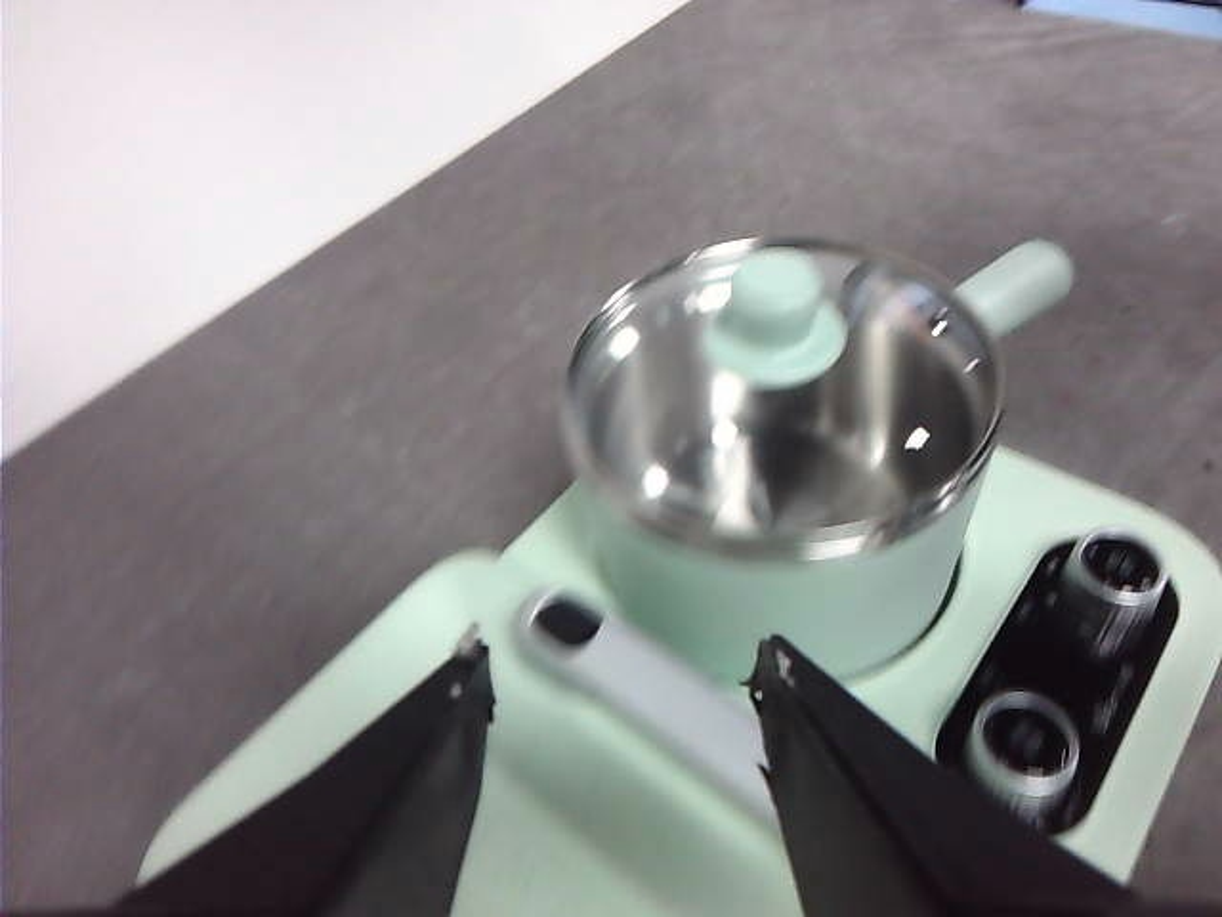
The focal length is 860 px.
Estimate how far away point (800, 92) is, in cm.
76.0
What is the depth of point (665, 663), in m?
0.271
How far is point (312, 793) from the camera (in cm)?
8.3
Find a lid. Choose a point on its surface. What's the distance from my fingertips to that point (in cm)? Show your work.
Where the fingertips would meet: pixel (624, 634), depth ≈ 13.3 cm
Lid: pixel (736, 352), depth ≈ 30.2 cm
Ahead = object depth - fingertip depth = 30.2 - 13.3 = 16.9 cm
Right of the fingertips ≈ 3.9 cm
Down from the fingertips ≈ -6.4 cm
Straight-line distance = √(ahead² + right² + down²) = √(16.9² + 3.9² + (-6.4)²) = 18.5 cm
